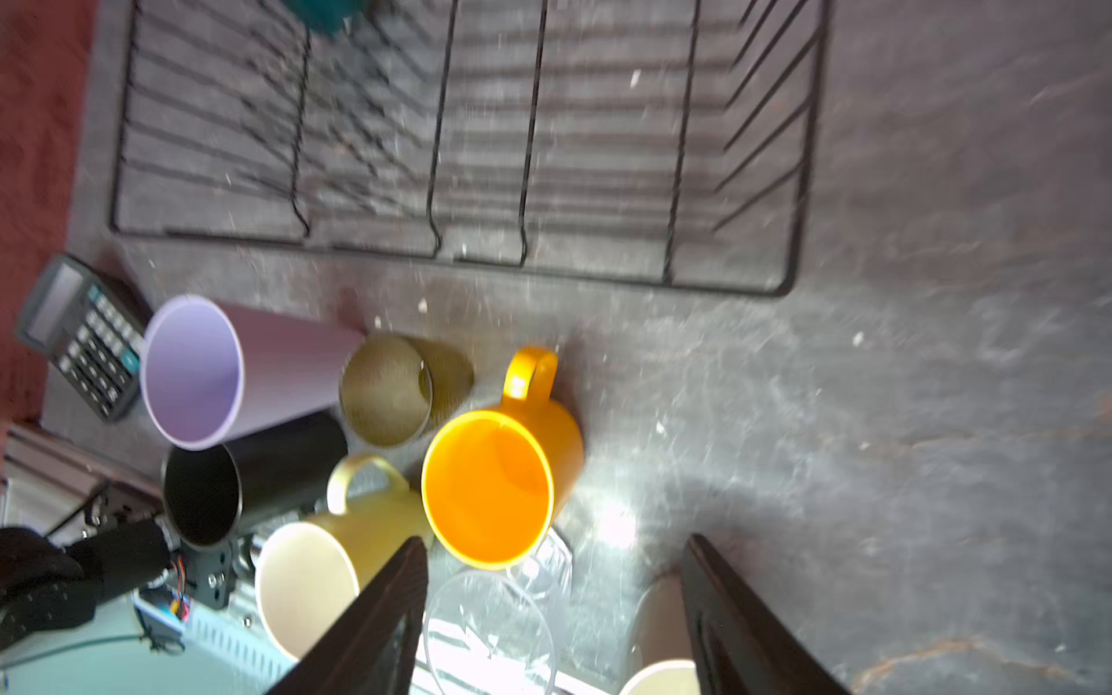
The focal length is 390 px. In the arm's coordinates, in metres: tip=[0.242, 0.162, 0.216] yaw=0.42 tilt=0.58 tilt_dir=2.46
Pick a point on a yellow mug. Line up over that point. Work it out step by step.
Yellow mug: at (490, 487)
Where the gripper would land: (630, 425)
Gap right in the image: about -0.099 m
Gap up in the image: about -0.043 m
Image right, in the arm's axes = (cos(yaw), sin(yaw)) = (cos(0.42), sin(0.42)) = (0.913, 0.408)
Image up, in the arm's axes = (-sin(yaw), cos(yaw)) = (-0.408, 0.913)
Move = gap right * image right + gap up * image up = -0.099 * (0.913, 0.408) + (-0.043) * (-0.408, 0.913) = (-0.073, -0.080) m
Goal = tip + move = (0.242, 0.162) + (-0.073, -0.080) = (0.169, 0.082) m
Distance to move = sqrt((-0.073)^2 + (-0.080)^2) = 0.108 m
Lined up before moving (within 0.02 m)? 0.108 >= 0.02, so no
